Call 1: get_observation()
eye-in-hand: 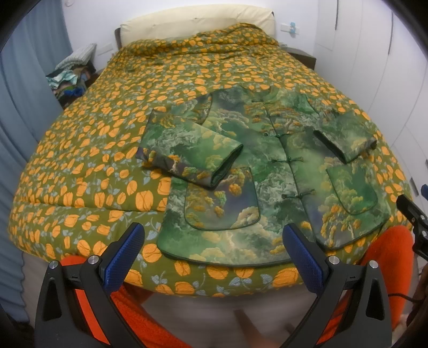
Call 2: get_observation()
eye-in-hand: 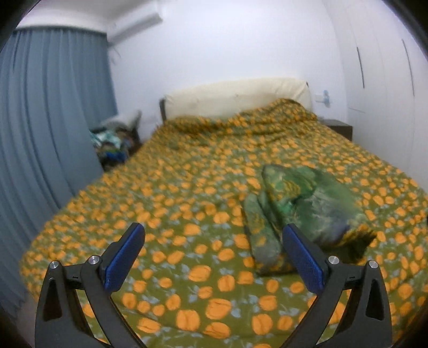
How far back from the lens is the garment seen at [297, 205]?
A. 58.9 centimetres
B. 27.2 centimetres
B
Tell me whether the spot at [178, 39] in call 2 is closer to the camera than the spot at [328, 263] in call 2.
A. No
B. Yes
A
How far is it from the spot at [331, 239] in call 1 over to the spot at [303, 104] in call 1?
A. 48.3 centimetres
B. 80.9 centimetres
A
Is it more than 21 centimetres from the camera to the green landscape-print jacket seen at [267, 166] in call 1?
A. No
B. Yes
B
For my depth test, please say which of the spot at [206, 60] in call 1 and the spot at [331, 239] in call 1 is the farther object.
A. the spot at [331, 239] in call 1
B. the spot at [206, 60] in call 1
B
